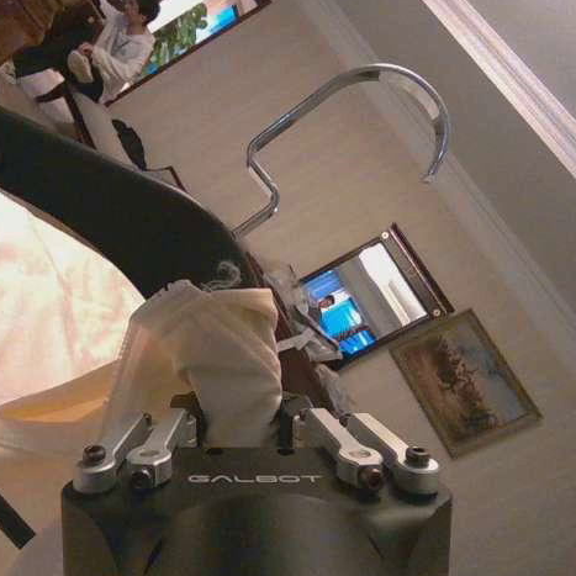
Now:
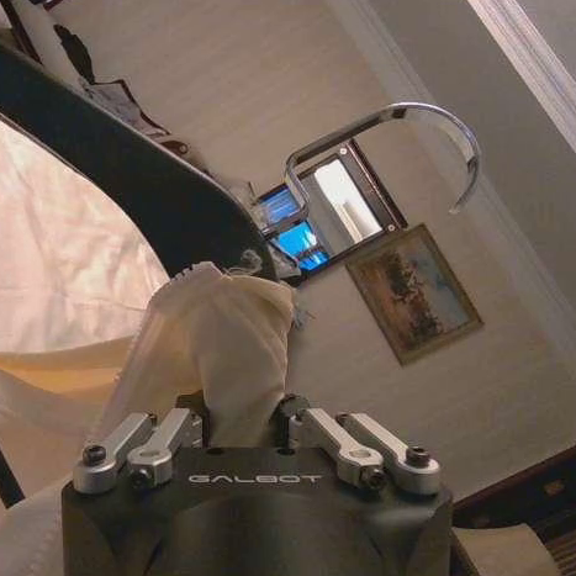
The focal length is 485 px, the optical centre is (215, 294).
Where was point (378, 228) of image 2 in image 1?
[423, 313]
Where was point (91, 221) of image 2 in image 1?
[127, 314]
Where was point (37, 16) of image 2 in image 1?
[97, 112]
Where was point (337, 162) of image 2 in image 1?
[379, 245]
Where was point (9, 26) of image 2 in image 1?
[72, 121]
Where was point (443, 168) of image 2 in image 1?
[489, 253]
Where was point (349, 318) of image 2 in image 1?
[394, 405]
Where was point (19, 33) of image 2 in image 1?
[79, 127]
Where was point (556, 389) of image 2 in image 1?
out of view
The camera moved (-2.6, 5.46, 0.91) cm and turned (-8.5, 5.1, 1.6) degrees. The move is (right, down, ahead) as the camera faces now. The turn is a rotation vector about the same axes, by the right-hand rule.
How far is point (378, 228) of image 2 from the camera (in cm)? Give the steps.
Same point in image 1: (423, 313)
Lens distortion: small
With the camera's turn undone = (423, 313) rotated by (8.5, -5.1, -1.6) degrees = (374, 236)
Disparity in y = 236 - 228 = 8 px, too small to triangulate
Estimated depth ≈ 346.0 cm
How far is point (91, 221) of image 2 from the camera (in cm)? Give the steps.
Same point in image 1: (127, 314)
Lens distortion: small
With the camera's turn undone = (127, 314) rotated by (8.5, -5.1, -1.6) degrees = (81, 245)
Disparity in y = 245 - 221 = 24 px
Pixels from centre = 245 - 294 = -49 px
Depth = (focal length * move down - pixels from centre * move ahead) / disparity = (485 * 5.46 - (-49) * 0.91) / 24 = (2648.1 - (-44.59)) / 24 = 2692.69 / 24 = 112.2 cm
